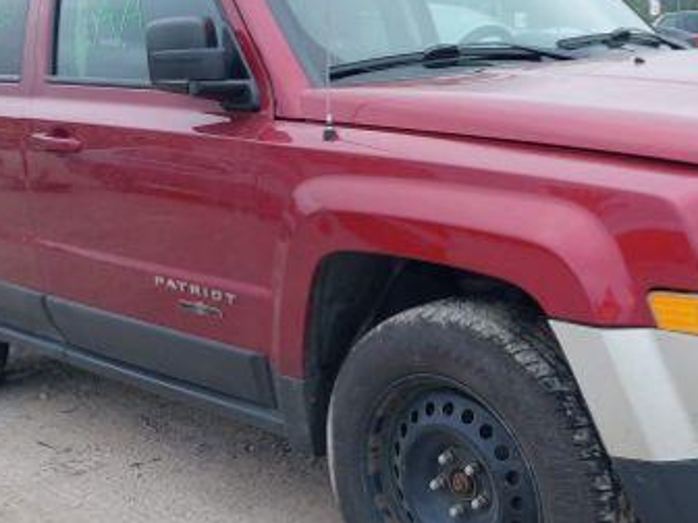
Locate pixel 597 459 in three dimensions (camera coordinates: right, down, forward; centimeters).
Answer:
(54, 44, 256)

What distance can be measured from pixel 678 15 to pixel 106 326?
31.0 metres

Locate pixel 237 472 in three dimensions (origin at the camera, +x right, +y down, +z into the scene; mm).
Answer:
(-387, 739, 4199)

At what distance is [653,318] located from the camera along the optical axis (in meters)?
2.37

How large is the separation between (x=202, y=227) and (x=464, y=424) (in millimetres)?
1031

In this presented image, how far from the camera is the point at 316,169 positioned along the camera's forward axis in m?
3.03

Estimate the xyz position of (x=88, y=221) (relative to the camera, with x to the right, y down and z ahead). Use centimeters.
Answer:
(-83, -13, 388)

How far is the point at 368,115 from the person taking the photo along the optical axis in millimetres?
2971

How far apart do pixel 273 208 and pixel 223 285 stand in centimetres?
35

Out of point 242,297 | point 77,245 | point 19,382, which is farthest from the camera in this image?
point 19,382

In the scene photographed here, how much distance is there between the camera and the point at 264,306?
129 inches

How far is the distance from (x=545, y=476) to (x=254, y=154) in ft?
3.92

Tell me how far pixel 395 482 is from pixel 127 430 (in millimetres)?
1901

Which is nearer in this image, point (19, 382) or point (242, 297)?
point (242, 297)

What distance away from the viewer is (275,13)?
330 centimetres

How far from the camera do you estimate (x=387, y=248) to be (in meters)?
2.86

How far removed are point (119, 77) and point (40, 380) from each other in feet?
6.78

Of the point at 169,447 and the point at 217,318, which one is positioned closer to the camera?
the point at 217,318

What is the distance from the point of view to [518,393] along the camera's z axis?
2.61 meters

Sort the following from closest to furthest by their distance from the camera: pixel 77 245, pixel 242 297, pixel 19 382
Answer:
1. pixel 242 297
2. pixel 77 245
3. pixel 19 382

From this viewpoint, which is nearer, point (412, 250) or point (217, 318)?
point (412, 250)

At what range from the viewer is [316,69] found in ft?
10.6

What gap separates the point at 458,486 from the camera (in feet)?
9.62
